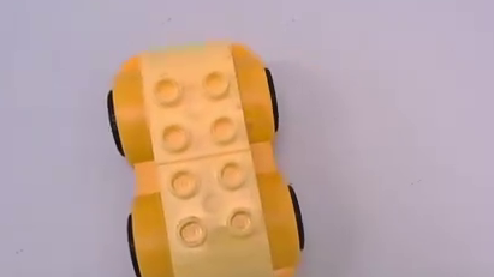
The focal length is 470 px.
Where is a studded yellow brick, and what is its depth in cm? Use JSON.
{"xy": [214, 220], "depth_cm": 15.2}
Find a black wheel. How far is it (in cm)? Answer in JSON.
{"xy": [111, 100], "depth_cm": 16.7}
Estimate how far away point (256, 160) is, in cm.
17.2
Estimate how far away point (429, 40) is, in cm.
22.1
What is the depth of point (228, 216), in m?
0.151
